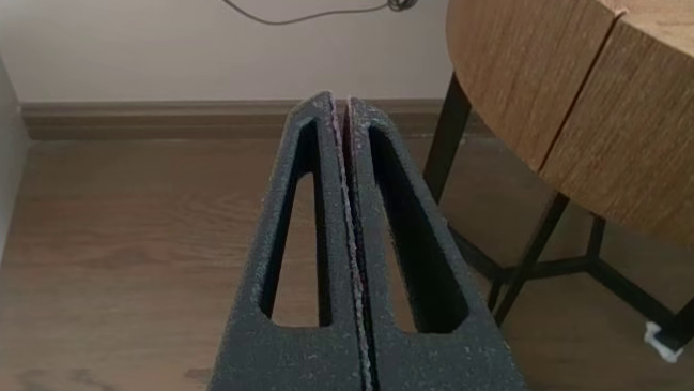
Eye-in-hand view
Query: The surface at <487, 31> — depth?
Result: 50.1 centimeters
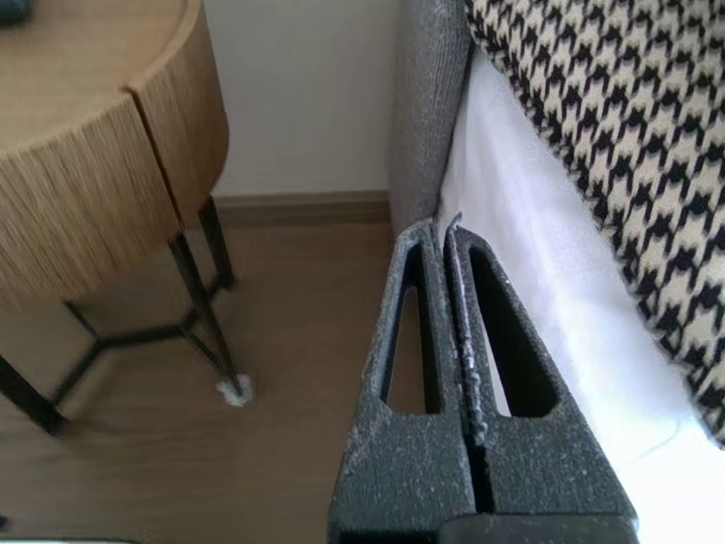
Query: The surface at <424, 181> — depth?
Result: 53.9 centimeters
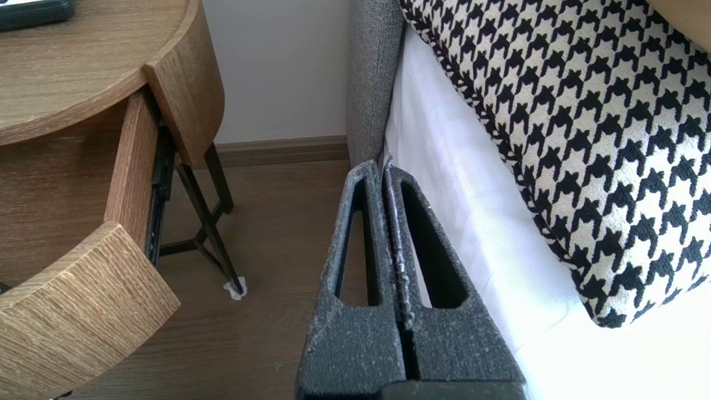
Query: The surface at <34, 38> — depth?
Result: 39.5 centimeters
